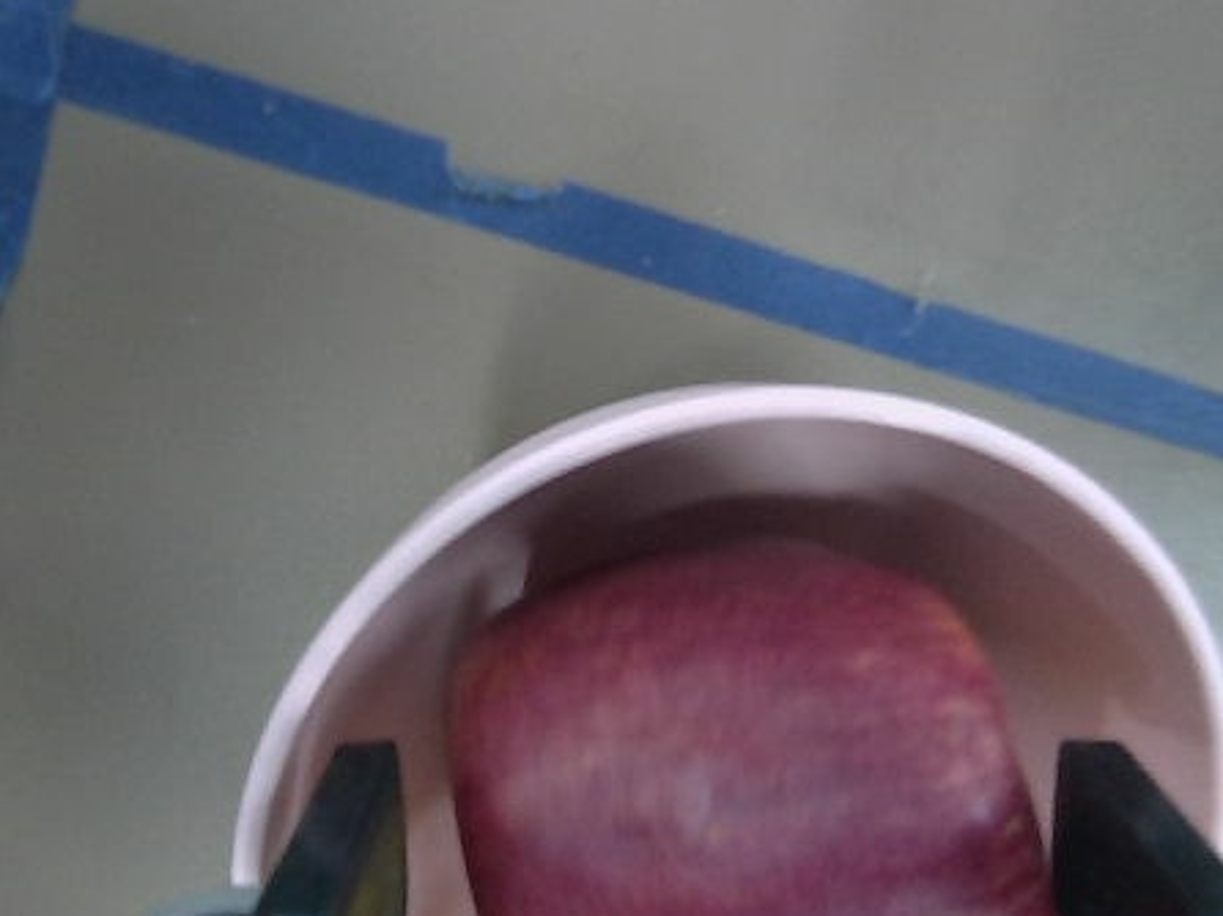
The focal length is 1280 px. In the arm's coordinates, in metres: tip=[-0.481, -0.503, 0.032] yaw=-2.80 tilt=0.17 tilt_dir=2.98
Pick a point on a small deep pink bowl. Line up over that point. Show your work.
Small deep pink bowl: pixel (1090, 623)
Spot straight below the gripper: (726, 800)
Offset right in the picture: about 0.062 m
Offset up in the picture: about 0.007 m
Picture right, in the arm's axes = (cos(yaw), sin(yaw)) = (cos(-2.80), sin(-2.80)) = (-0.942, -0.335)
Picture up, in the arm's axes = (-sin(yaw), cos(yaw)) = (0.335, -0.942)
Move = offset right * picture right + offset up * picture up = 0.062 * (-0.942, -0.335) + 0.007 * (0.335, -0.942) = (-0.056, -0.027) m
Target = tip + move = (-0.481, -0.503) + (-0.056, -0.027) = (-0.537, -0.530) m
Length of the move = sqrt((-0.056)^2 + (-0.027)^2) = 0.062 m
Already lined up (within 0.02 m)? 0.062 >= 0.02, so no
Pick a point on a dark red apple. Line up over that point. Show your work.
Dark red apple: pixel (749, 829)
Spot straight below the gripper: (726, 800)
Offset right in the picture: about -0.001 m
Offset up in the picture: about 0.004 m
Picture right, in the arm's axes = (cos(yaw), sin(yaw)) = (cos(-2.80), sin(-2.80)) = (-0.942, -0.335)
Picture up, in the arm's axes = (-sin(yaw), cos(yaw)) = (0.335, -0.942)
Move = offset right * picture right + offset up * picture up = -0.001 * (-0.942, -0.335) + 0.004 * (0.335, -0.942) = (0.002, -0.003) m
Target = tip + move = (-0.481, -0.503) + (0.002, -0.003) = (-0.479, -0.506) m
Length of the move = sqrt(0.002^2 + (-0.003)^2) = 0.004 m
Already lined up (within 0.02 m)? 0.004 < 0.02, so yes
